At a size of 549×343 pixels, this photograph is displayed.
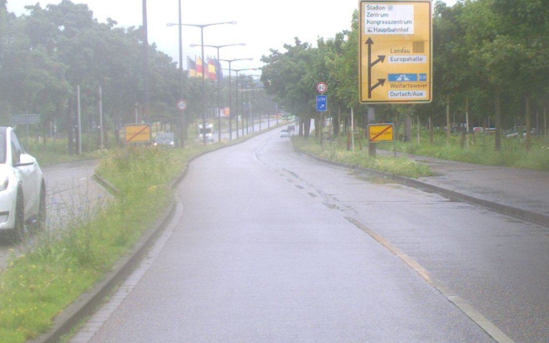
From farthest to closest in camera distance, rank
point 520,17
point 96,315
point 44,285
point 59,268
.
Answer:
1. point 520,17
2. point 59,268
3. point 44,285
4. point 96,315

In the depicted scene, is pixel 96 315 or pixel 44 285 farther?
pixel 44 285

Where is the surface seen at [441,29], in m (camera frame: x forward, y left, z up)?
(69.39, -6.86, 5.77)

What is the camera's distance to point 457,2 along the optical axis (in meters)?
71.2

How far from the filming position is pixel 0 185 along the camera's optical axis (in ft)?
73.9

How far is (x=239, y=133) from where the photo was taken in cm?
6310

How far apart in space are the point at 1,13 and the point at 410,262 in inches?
2147

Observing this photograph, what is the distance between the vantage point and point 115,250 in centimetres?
1794

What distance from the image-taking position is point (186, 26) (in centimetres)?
6284

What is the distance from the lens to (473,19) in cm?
7107

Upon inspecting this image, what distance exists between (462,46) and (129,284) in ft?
186

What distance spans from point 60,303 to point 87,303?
0.55 meters

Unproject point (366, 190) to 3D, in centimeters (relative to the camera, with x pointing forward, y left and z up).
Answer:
(6931, -377, -75)

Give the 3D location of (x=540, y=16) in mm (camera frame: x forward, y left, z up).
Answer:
(50820, -7990, 4646)

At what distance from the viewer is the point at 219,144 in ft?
208

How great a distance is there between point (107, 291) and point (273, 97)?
5547 cm

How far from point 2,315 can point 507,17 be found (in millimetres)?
49596

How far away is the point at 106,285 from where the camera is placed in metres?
14.6

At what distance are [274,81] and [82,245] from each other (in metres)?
54.0

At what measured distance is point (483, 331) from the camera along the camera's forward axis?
12803mm

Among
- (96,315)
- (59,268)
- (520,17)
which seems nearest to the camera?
(96,315)

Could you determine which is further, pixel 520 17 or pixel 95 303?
pixel 520 17
